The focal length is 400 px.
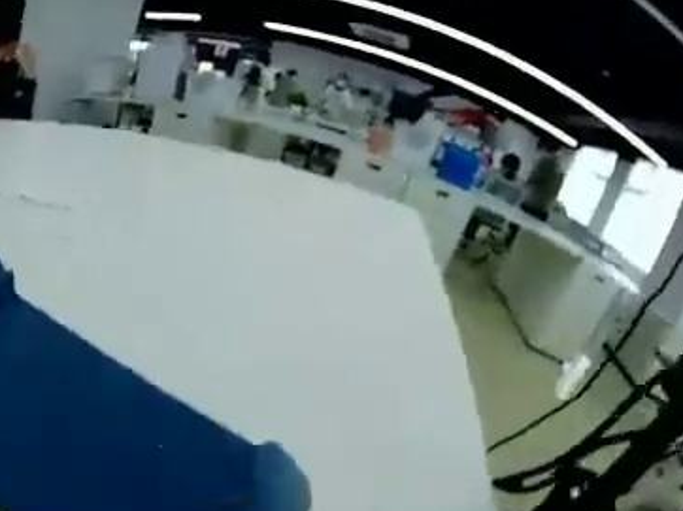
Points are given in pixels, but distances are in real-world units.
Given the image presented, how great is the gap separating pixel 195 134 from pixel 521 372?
7.913ft

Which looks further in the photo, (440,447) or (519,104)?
(519,104)

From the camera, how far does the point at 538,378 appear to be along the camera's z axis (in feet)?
7.308

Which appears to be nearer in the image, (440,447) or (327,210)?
(440,447)

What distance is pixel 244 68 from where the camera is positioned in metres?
4.423

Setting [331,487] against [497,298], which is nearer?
[331,487]

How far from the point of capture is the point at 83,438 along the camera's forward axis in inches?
6.04

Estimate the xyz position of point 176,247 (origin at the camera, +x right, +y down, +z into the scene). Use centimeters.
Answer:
(-17.0, -1.3, 39.6)

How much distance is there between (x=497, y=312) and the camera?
9.663ft

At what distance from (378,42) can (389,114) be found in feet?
3.732

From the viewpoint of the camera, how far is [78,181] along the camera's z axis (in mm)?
511

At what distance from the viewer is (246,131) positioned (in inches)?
113.61

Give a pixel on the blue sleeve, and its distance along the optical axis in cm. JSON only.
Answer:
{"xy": [65, 438], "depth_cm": 14.9}

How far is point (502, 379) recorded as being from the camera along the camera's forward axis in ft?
6.646

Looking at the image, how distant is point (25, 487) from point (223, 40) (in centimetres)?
569.7

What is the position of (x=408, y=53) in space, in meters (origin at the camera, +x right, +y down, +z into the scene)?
(1.046, -2.951, 5.231)

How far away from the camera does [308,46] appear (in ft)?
17.630

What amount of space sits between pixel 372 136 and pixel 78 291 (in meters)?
2.276
